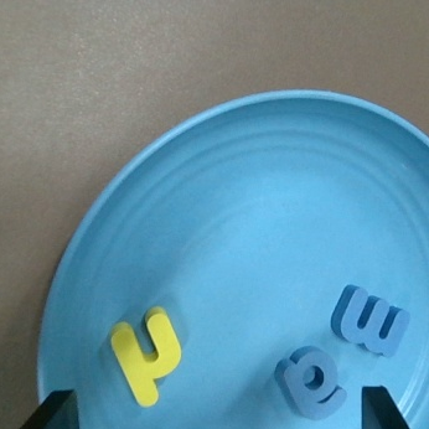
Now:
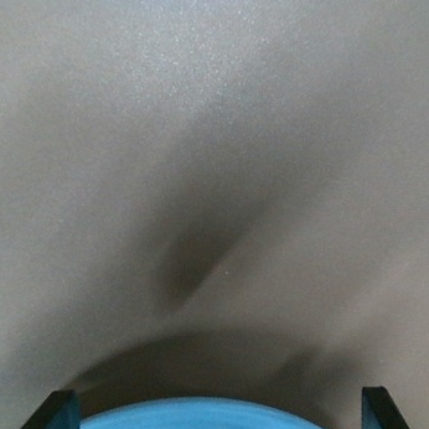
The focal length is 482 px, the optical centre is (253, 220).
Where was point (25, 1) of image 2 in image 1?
out of view
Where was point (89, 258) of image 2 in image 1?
out of view
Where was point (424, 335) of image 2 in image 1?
out of view
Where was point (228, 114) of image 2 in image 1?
out of view
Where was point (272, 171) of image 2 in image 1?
out of view
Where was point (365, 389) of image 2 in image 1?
on the gripper
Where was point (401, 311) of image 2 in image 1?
out of view
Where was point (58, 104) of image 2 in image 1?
out of view
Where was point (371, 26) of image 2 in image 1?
out of view
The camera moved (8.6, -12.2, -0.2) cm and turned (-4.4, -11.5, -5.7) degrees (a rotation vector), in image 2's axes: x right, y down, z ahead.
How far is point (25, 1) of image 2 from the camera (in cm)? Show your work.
Same point in image 1: out of view, so can't triangulate
Depth by eye ≈ 16.2 cm
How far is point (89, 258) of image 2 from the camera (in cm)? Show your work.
Same point in image 1: out of view, so can't triangulate
Depth by eye ≈ 18.2 cm
